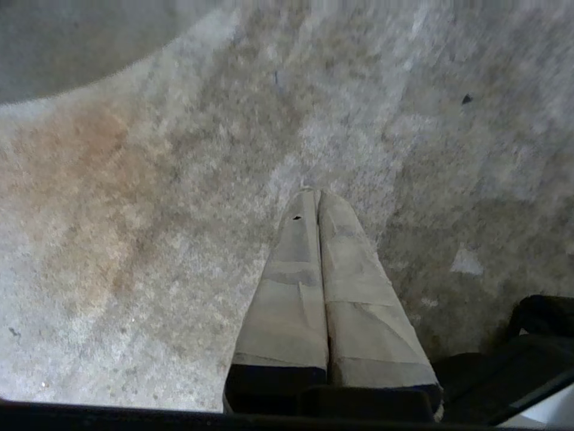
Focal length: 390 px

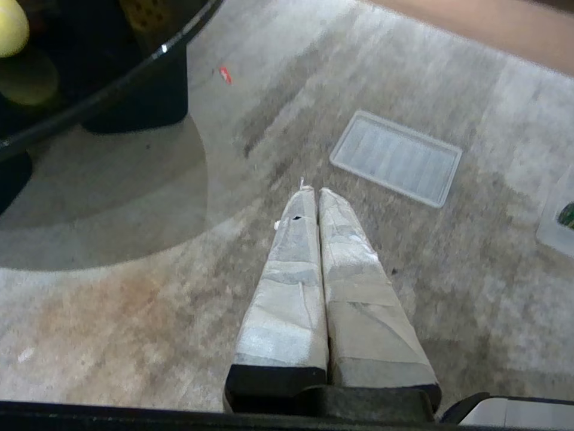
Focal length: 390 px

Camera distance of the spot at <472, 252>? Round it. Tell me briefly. Its depth is about 0.79 m.
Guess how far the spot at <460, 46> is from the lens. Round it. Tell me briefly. Somewhere near 1.13 m.
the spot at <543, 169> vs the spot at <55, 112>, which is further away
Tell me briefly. The spot at <543, 169> sits farther back.
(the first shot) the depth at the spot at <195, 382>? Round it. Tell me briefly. The depth is 0.56 m.
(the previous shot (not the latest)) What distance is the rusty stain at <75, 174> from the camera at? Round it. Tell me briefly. About 0.53 m.
